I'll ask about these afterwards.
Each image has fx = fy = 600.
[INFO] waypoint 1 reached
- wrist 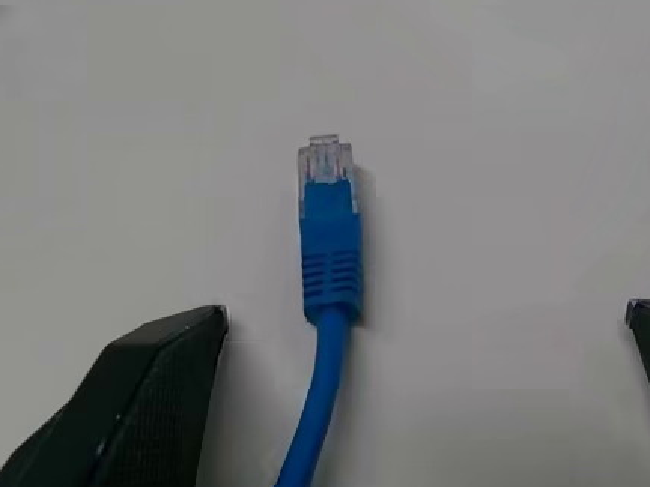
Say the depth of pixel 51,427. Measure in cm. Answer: About 6.5 centimetres
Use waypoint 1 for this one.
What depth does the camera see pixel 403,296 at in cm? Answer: About 11.1 centimetres
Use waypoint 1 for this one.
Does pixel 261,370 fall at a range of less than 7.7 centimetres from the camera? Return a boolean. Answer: False
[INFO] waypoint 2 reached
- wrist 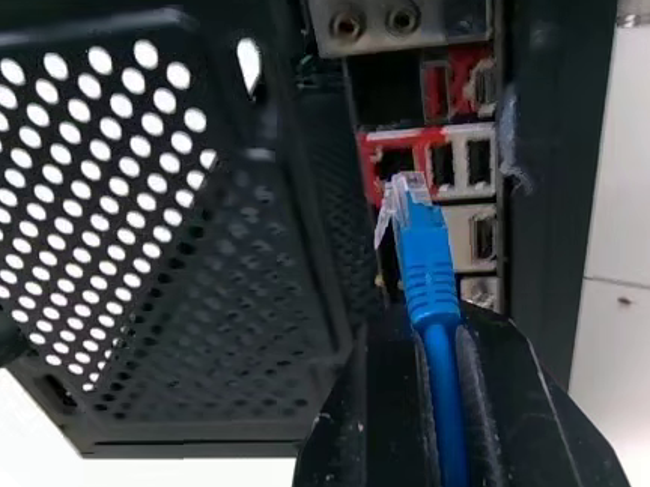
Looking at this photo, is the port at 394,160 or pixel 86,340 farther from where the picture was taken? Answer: Pixel 86,340
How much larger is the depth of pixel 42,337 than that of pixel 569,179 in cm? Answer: About 5.6 centimetres
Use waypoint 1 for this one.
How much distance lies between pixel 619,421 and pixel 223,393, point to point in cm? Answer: About 6.5 centimetres
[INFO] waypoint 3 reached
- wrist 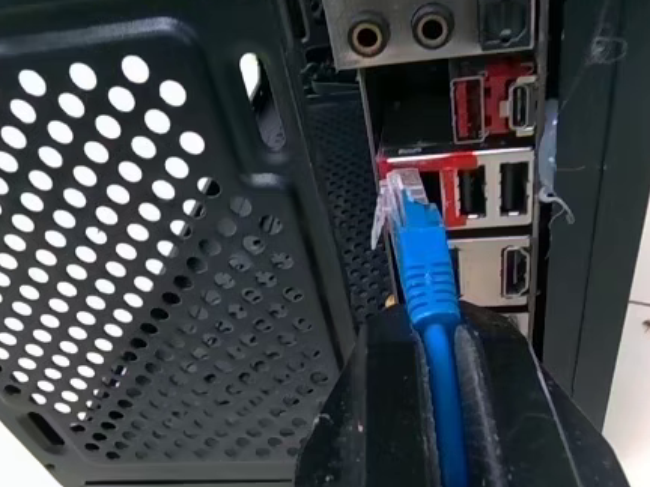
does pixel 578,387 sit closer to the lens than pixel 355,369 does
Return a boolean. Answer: False
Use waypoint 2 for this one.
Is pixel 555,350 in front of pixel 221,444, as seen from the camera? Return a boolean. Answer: True
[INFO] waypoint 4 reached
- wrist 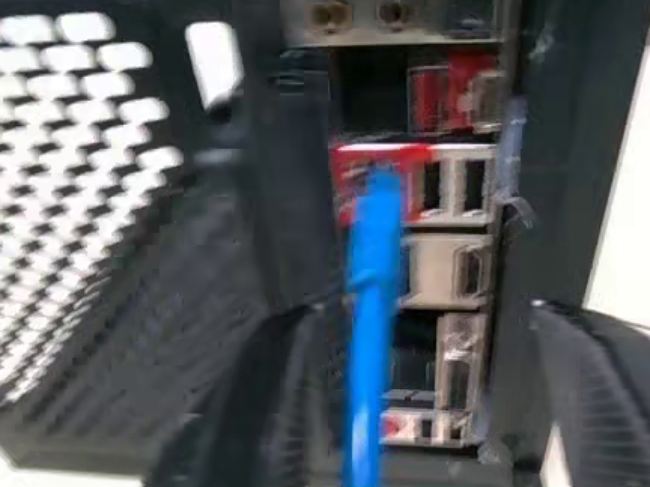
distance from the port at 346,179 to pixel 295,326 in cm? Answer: About 5.0 centimetres
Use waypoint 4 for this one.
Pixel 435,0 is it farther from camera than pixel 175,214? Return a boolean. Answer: False
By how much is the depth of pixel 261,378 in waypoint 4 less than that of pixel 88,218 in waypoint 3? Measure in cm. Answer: 6.4 centimetres
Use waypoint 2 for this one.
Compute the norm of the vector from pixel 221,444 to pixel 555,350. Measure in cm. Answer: About 12.8 centimetres
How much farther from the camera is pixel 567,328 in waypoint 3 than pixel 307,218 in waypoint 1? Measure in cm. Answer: 3.2 centimetres
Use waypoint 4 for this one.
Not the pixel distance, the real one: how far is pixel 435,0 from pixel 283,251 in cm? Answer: About 6.4 centimetres
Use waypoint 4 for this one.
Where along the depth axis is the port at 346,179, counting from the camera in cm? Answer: About 12.7 centimetres
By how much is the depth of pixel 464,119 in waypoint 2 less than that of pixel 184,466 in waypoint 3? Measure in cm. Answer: 6.5 centimetres
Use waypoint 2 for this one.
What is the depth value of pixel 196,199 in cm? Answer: About 15.4 centimetres
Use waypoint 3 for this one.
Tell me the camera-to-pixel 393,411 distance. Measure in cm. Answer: About 6.3 centimetres
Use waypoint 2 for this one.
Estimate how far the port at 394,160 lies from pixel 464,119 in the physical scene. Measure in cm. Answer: About 1.9 centimetres
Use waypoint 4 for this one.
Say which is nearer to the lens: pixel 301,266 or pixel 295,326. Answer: Pixel 295,326
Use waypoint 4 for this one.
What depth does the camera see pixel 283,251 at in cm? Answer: About 13.9 centimetres
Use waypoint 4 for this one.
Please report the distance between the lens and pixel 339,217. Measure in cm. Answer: About 13.3 centimetres
